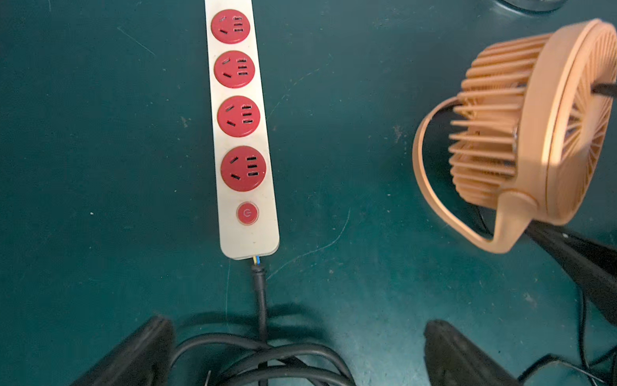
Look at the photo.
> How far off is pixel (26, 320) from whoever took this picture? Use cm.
~19cm
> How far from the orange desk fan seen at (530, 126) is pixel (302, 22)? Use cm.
~23cm
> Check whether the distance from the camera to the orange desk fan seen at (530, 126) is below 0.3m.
Yes
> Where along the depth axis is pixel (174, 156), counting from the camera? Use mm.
~236mm
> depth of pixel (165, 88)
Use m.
~0.25m
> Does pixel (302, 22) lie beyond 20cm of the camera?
Yes
